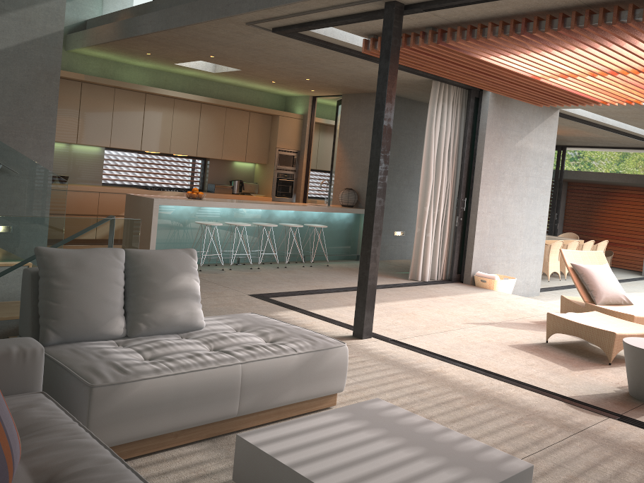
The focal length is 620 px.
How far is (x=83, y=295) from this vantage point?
10.9 feet

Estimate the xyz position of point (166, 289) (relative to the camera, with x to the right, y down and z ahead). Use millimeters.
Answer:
(-895, 276, 3646)

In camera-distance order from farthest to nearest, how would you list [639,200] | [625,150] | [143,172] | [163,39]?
[639,200]
[625,150]
[143,172]
[163,39]

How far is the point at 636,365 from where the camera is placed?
456 centimetres

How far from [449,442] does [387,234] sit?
27.8ft

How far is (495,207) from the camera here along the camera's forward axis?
31.5 feet

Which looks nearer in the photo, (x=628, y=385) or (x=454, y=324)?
(x=628, y=385)

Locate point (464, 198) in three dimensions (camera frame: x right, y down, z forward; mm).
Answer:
(2145, -646, 9361)

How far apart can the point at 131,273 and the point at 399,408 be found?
1653mm

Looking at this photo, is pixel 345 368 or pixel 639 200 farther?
pixel 639 200

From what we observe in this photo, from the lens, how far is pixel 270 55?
327 inches

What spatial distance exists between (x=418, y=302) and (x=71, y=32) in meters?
6.75

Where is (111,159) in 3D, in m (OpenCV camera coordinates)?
(-3.54, -1.39, 10.51)

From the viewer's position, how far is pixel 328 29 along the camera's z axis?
6.82 metres

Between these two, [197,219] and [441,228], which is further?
[441,228]

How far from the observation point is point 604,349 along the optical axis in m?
5.53

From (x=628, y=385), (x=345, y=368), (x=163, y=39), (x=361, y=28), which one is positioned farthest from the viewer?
(x=163, y=39)

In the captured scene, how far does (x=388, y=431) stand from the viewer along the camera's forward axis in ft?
9.58

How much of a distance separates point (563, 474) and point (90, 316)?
2.56 metres

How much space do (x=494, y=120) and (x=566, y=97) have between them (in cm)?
119

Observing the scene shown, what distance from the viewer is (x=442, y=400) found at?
4.14 meters

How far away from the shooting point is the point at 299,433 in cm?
281

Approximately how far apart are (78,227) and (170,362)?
4.45 feet
